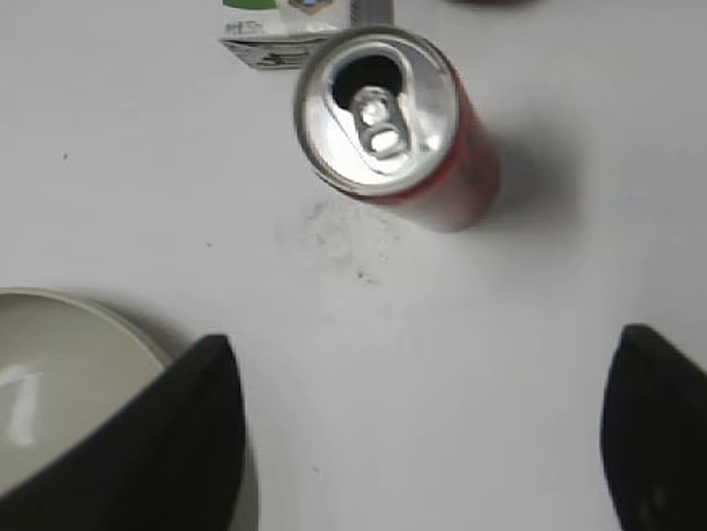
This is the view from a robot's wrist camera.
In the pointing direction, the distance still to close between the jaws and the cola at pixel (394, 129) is thirteen centimetres.
